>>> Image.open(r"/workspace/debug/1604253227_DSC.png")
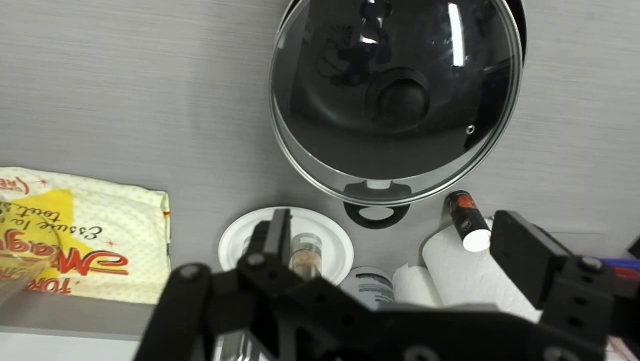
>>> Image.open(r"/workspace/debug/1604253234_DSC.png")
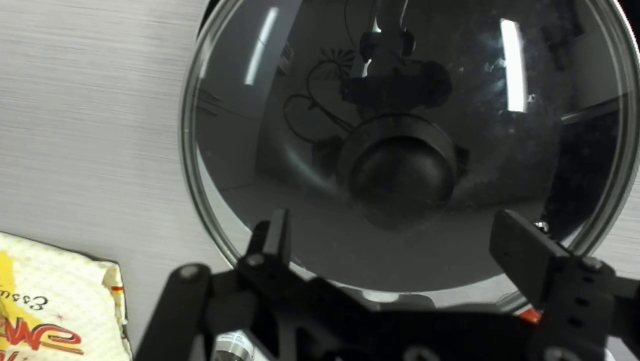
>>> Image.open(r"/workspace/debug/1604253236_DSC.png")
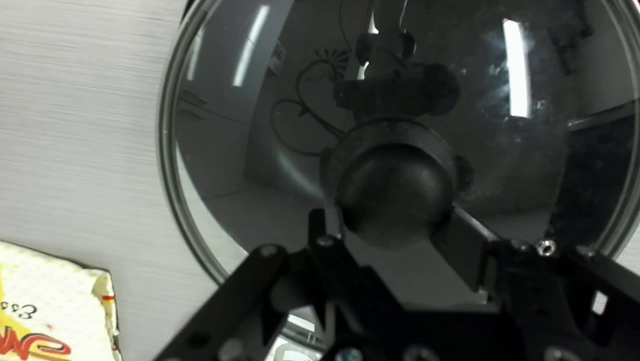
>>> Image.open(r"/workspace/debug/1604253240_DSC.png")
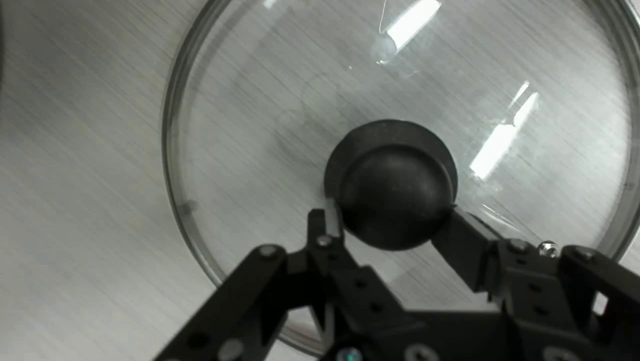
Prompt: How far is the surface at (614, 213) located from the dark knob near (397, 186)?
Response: 0.13 metres

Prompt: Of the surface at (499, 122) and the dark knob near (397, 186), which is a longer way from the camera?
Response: the surface at (499, 122)

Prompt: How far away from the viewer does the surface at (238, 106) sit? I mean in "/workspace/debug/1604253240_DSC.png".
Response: 0.22 metres

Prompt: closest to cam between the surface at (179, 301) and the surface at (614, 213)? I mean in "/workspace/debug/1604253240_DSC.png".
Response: the surface at (614, 213)

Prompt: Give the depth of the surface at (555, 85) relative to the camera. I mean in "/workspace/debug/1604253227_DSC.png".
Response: 0.48 metres

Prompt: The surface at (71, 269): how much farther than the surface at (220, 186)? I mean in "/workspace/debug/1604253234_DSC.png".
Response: 0.20 metres

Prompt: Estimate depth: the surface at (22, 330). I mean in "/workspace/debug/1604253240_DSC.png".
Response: 0.30 metres

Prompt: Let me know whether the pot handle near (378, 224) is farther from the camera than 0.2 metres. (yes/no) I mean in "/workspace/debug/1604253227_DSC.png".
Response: yes

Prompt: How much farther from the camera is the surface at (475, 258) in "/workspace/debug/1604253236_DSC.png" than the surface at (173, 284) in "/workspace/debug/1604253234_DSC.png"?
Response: 0.03 metres

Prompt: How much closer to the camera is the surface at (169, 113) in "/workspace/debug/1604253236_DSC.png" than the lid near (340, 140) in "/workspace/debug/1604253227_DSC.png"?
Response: 0.20 metres

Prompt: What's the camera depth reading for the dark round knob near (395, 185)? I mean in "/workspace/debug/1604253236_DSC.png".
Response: 0.15 metres

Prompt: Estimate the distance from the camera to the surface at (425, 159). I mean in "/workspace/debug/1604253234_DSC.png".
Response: 0.19 metres

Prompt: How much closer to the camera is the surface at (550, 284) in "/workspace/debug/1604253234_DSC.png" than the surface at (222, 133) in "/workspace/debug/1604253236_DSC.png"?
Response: 0.11 metres

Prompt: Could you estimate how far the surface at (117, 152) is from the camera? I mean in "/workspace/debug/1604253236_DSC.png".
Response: 0.37 metres

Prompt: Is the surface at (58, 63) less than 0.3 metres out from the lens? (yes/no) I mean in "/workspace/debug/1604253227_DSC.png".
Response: no

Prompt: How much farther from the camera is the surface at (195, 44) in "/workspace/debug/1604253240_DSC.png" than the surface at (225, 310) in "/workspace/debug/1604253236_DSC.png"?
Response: 0.12 metres

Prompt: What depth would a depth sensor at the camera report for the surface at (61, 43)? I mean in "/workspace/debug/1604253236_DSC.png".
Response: 0.33 metres

